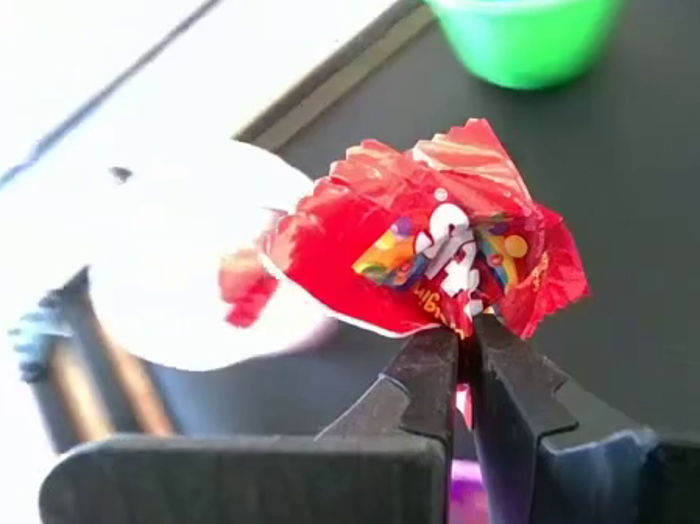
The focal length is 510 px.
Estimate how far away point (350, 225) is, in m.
0.107
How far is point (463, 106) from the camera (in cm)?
43.4
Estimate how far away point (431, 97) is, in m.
0.444
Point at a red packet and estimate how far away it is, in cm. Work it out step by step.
Pixel: (421, 245)
Edge pixels: (343, 319), (522, 178)
Size in the image = sqrt((522 - 343)^2 + (319 - 178)^2) = 228 px
Physical size ≈ 5.1 cm
Depth = focal length * physical size / size in the image = 510 * 5.1 / 228 = 11.4 cm
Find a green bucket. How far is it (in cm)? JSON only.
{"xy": [526, 39], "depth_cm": 32.2}
